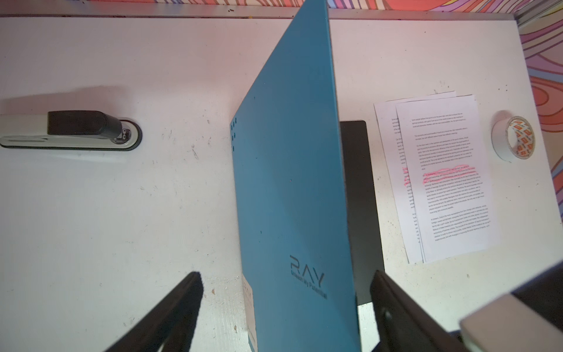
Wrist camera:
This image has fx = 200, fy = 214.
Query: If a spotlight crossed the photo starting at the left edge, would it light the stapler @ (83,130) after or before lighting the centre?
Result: before
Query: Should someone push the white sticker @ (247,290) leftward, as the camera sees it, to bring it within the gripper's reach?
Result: no
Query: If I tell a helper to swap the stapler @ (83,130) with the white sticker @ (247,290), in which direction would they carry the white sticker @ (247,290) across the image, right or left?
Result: left
